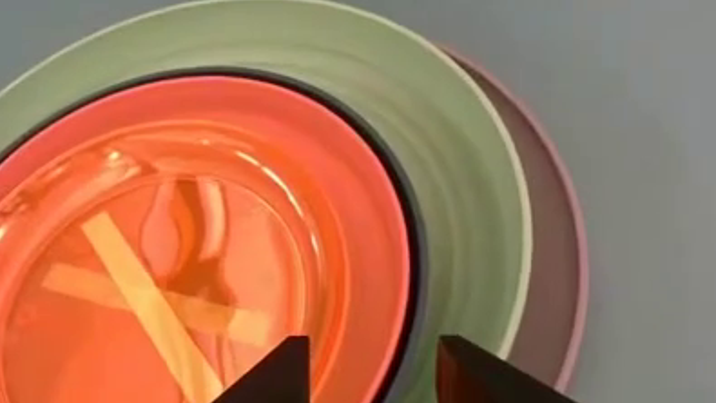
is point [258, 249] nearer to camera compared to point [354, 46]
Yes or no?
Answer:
yes
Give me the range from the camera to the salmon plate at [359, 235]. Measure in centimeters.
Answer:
20.8 centimetres
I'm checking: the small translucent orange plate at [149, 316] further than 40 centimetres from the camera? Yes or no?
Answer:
no
